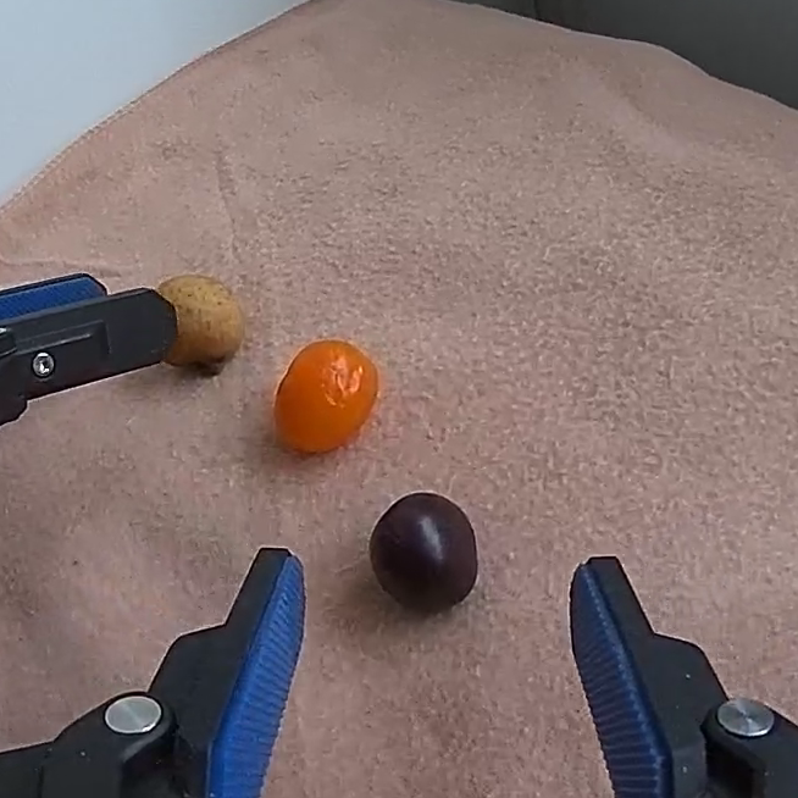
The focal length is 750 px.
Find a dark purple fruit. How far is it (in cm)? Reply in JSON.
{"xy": [421, 539], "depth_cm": 15.3}
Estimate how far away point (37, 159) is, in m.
0.284
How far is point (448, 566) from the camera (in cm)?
15.2
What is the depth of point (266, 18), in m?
0.335
